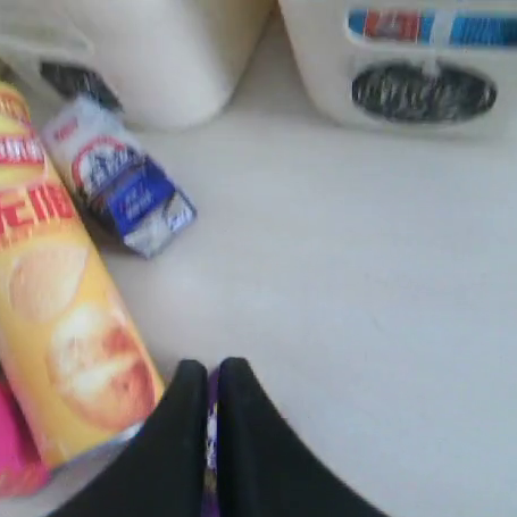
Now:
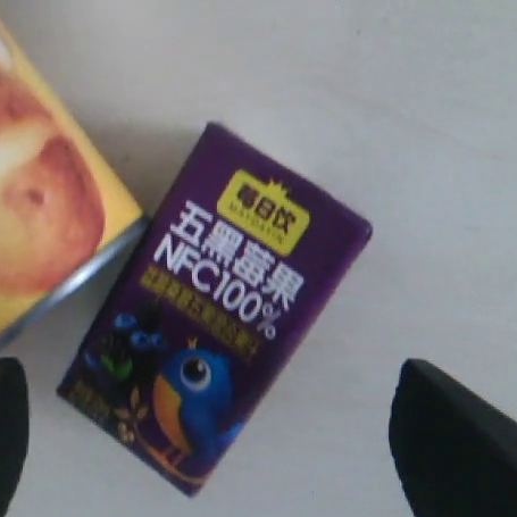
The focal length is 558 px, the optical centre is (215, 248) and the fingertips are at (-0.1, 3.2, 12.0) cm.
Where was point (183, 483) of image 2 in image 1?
out of view
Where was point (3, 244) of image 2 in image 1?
[106, 405]
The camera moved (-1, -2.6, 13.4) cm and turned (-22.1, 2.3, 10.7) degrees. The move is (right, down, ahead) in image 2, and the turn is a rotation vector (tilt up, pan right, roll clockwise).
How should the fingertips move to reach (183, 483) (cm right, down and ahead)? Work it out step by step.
Match in image 1: out of view, so can't triangulate
Depth by eye ~ 15.4 cm
Right of the camera = (x - centre x) * depth / focal length = (183 - 215) * 15.4 / 558 = -0.9 cm
Down from the camera = (y - centre y) * depth / focal length = (483 - 248) * 15.4 / 558 = 6.5 cm
Offset = (right, down, depth) - fingertips = (-0.9, 6.5, 15.4) - (-0.1, 3.2, 12.0) = (-0.8, 3.3, 3.4) cm
Between the fingers? no
